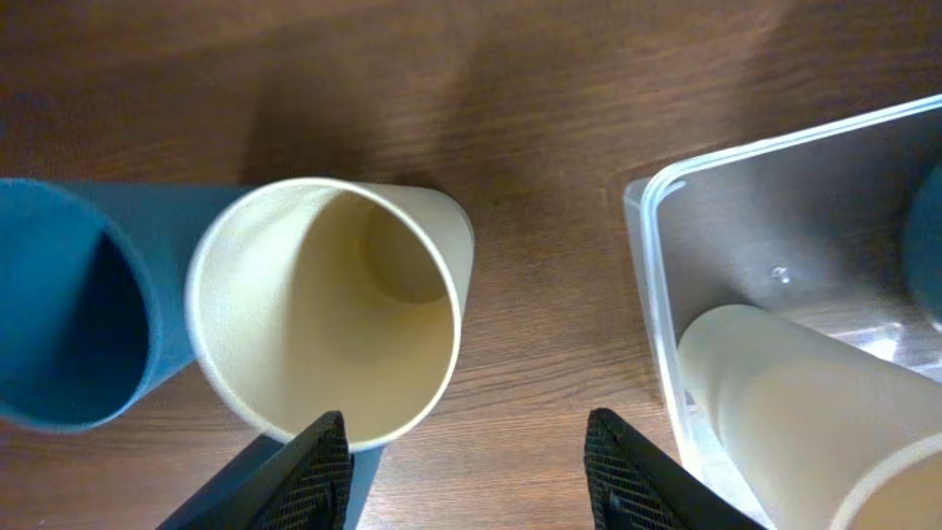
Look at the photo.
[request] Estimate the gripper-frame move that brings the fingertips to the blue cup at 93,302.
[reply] 17.2 cm to the left; 3.7 cm down; 11.5 cm forward
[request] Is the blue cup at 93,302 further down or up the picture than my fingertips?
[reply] Up
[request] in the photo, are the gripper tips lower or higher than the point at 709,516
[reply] Higher
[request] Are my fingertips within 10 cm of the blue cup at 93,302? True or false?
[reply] False
